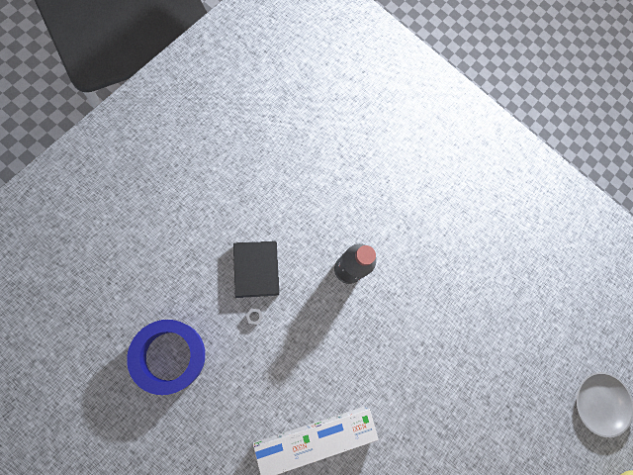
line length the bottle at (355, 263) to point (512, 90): 1686 mm
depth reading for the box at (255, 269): 821 mm
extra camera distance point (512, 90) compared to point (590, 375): 1219 mm
